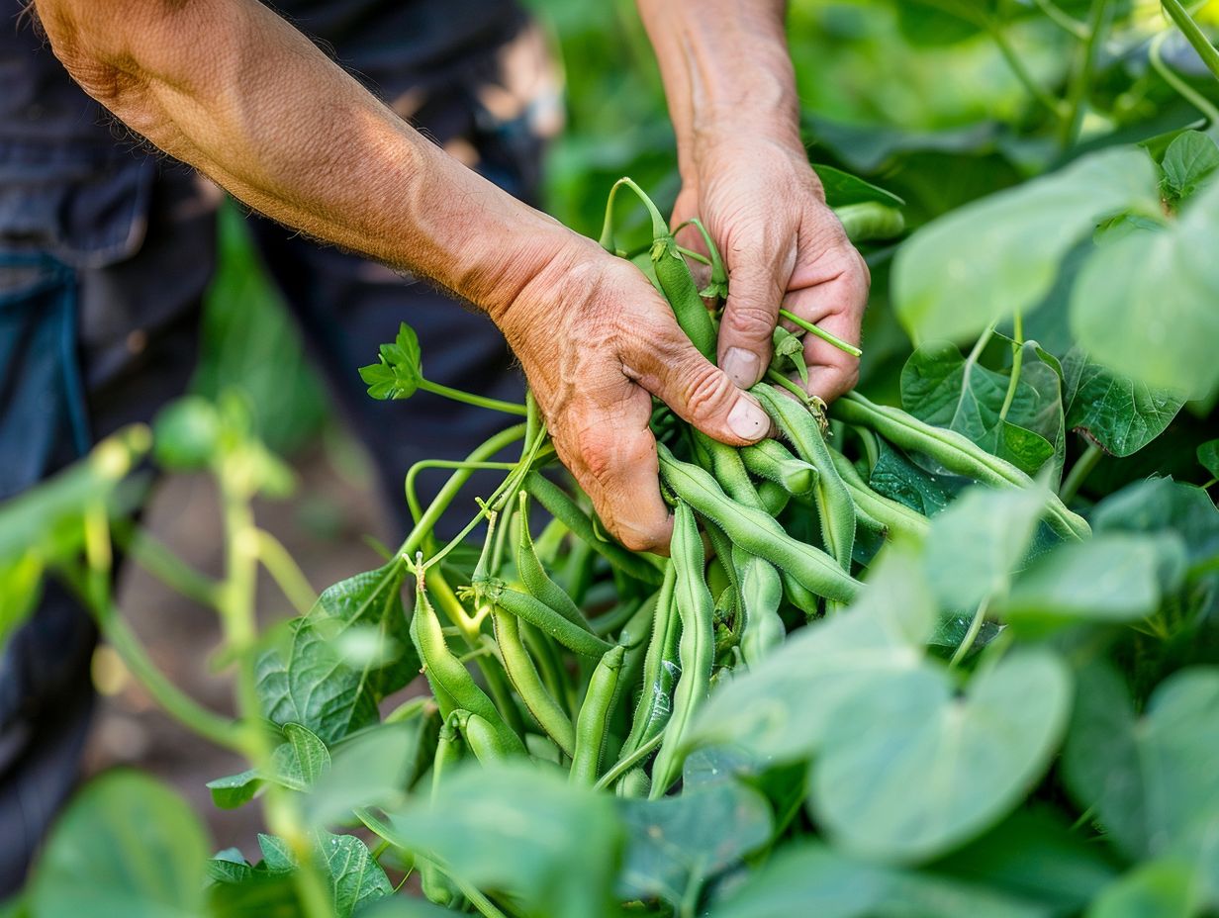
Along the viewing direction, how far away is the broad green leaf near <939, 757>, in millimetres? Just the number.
410

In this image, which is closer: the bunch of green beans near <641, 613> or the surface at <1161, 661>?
surface at <1161, 661>

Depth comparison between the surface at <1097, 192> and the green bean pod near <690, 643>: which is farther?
green bean pod near <690, 643>

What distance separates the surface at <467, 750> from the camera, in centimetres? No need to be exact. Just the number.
61

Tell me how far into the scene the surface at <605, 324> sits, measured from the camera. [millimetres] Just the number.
673

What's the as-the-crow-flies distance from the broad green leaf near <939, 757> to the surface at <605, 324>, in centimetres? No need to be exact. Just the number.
30

